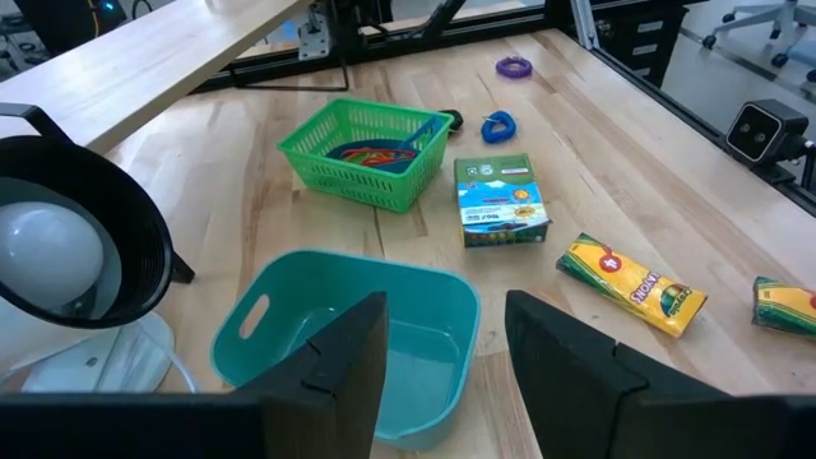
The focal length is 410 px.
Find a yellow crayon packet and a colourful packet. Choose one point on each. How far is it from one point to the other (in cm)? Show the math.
Yellow crayon packet: at (667, 304), depth ≈ 27.9 cm
Colourful packet: at (783, 301), depth ≈ 26.8 cm
Difference in the image plane ≈ 7.0 cm
Depth difference = 27.9 - 26.8 = 1.1 cm
Distance = sqrt(difference in the image plane^2 + depth difference^2) = sqrt(7.0^2 + 1.1^2) = 7.1 cm
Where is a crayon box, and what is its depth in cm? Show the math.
Pixel: (502, 214)
Edge pixels: (458, 203), (541, 196)
Apparent size = sqrt((541 - 458)^2 + (203 - 196)^2) = 83 px
Actual size ≈ 7.2 cm
Distance from the camera = focal length * actual size / apparent size = 410 * 7.2 / 83 = 35.6 cm
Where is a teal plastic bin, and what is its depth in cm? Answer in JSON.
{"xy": [315, 282], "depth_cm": 30.8}
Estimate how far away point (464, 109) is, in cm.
54.4
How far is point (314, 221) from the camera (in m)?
0.413
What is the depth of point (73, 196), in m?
0.244
